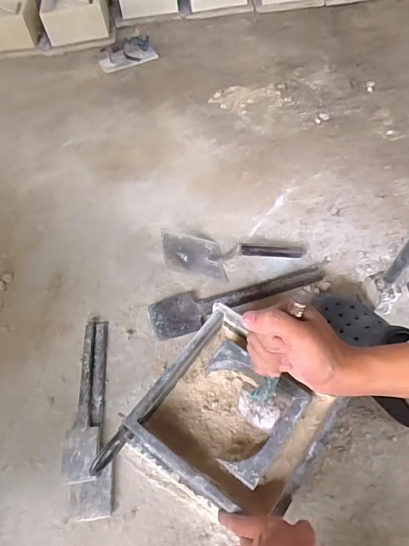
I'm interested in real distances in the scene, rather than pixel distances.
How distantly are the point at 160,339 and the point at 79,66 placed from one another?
1010mm

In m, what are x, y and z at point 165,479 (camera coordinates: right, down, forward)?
(-0.060, 0.320, 0.605)

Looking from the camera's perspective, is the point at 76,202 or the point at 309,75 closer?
the point at 76,202

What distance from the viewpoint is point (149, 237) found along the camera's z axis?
0.860 m

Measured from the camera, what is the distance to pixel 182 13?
143.0cm

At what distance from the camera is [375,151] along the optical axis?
3.343ft

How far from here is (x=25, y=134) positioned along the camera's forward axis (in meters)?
1.111

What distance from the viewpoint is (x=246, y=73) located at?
1.289 metres

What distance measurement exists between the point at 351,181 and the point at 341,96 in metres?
0.379

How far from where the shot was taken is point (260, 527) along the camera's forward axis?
441 mm

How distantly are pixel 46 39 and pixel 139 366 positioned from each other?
3.975 feet

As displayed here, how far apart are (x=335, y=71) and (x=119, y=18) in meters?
0.757

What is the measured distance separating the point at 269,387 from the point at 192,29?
1323mm

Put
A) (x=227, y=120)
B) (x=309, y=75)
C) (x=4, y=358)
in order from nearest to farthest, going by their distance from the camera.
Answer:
(x=4, y=358) < (x=227, y=120) < (x=309, y=75)

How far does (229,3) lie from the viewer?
1405mm

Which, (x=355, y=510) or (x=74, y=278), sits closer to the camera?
(x=355, y=510)

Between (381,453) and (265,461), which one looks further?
(381,453)

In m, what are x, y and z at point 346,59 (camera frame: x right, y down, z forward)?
(0.445, -0.664, 1.277)

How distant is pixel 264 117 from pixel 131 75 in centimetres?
42.0

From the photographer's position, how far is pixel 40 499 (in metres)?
0.599

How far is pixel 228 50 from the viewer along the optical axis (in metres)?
1.328

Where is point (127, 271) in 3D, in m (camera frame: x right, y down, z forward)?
(-0.158, -0.003, 0.829)

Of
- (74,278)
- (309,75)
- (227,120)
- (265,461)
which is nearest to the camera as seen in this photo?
(265,461)
